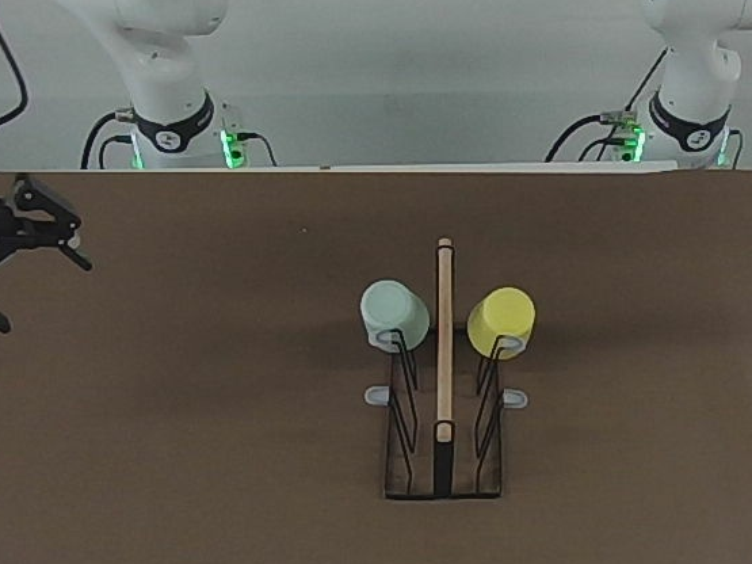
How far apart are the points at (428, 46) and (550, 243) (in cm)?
80.8
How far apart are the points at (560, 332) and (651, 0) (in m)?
0.475
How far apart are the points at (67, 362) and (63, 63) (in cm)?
101.2
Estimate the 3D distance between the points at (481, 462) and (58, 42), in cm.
138.2
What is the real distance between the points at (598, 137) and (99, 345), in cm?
88.5
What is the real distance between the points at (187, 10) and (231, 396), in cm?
50.8
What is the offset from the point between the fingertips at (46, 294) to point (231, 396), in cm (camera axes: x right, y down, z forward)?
11.0, 11.3, 24.6
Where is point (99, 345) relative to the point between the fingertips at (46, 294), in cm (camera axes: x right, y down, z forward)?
-6.6, 5.1, 28.3
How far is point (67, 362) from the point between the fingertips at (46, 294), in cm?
29.7
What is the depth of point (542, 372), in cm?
104.6
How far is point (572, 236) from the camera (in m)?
1.181
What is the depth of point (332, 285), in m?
1.121
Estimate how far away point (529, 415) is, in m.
1.009
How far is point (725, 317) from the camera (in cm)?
109.7
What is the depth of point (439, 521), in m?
0.929
